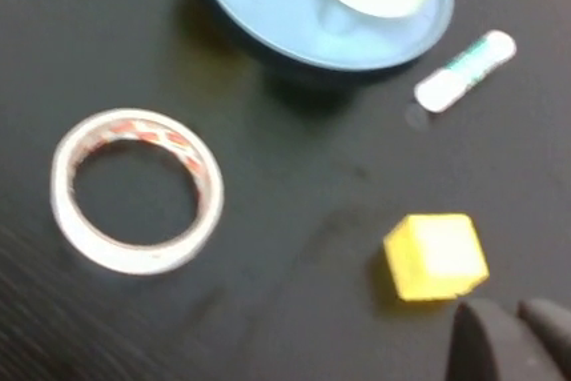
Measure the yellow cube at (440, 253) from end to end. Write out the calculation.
Real size ≈ 5.2 cm
Edges: (391, 270), (478, 241)
Size in pixels = √((478 − 391)² + (270 − 241)²) = 92 px
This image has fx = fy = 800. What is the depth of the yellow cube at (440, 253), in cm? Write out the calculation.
Depth = focal length × real size ÷ size in pixels = 800 × 5.2 ÷ 92 = 45.2 cm
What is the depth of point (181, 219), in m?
0.465
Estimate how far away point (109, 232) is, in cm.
44.9
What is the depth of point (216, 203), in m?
0.452
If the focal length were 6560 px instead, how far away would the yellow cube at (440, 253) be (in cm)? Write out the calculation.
Depth = focal length × real size ÷ size in pixels = 6560 × 5.2 ÷ 92 = 370.8 cm
